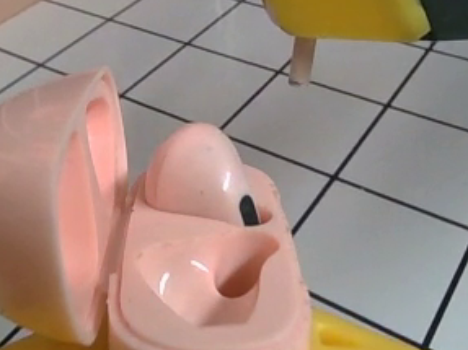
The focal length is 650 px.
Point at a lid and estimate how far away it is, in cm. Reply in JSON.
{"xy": [35, 176], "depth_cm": 6.1}
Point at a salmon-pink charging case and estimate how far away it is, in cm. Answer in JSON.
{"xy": [183, 258], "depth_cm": 7.2}
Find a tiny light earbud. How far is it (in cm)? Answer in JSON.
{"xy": [194, 176], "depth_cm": 8.1}
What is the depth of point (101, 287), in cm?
6.9
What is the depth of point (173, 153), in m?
0.082
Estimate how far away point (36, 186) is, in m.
0.061
